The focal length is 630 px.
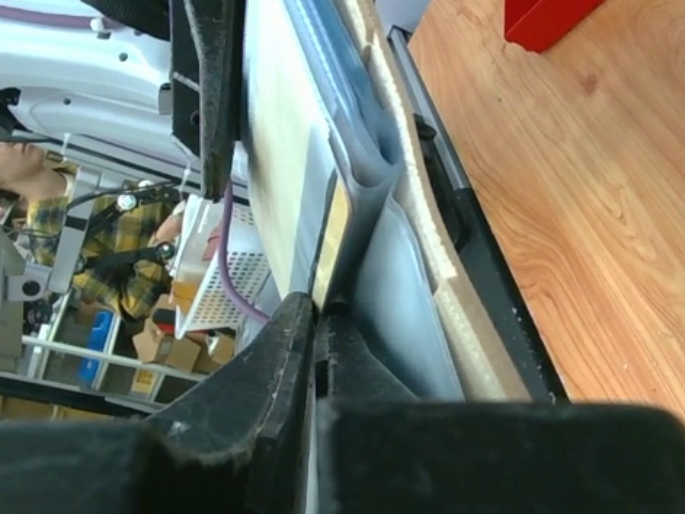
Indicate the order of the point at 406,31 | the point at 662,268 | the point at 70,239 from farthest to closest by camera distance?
1. the point at 70,239
2. the point at 406,31
3. the point at 662,268

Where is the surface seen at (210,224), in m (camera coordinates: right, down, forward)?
(-0.212, -0.052, 1.003)

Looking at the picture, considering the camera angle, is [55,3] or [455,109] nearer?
[55,3]

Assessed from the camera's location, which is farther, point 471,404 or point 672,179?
point 672,179

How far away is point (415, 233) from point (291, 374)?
0.031m

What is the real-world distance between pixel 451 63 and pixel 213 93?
1.447 ft

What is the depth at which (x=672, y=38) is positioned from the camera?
0.324 meters

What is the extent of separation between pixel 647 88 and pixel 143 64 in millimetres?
288

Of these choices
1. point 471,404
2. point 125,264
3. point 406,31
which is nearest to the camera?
point 471,404

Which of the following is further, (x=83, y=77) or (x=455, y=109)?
(x=455, y=109)

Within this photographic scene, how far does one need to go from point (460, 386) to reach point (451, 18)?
58.6 centimetres

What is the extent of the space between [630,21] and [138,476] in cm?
39.9

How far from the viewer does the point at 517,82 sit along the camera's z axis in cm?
46.1

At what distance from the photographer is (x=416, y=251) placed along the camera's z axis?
0.336ft

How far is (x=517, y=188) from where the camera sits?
42.4 cm

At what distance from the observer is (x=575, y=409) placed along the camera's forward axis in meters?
0.034

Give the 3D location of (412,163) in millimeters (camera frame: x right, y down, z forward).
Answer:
(12, -16, 106)

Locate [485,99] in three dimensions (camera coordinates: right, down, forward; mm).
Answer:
(115, -127, 499)

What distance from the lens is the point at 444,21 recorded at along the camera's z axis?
0.624 m

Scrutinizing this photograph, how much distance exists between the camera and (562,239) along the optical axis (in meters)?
0.366

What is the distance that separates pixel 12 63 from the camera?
0.396m

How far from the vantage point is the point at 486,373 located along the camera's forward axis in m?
0.086
